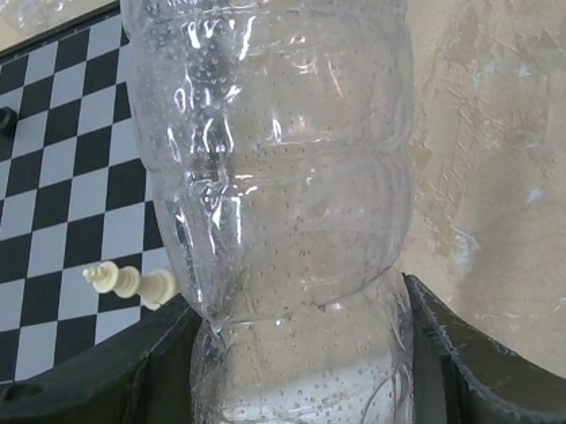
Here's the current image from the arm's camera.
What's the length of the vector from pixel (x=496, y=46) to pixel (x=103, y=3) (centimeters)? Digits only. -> 36.2
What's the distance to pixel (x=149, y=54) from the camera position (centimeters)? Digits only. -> 8.9
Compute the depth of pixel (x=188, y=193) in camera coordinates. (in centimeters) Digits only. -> 8.8
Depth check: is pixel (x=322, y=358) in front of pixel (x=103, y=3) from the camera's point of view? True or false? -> true
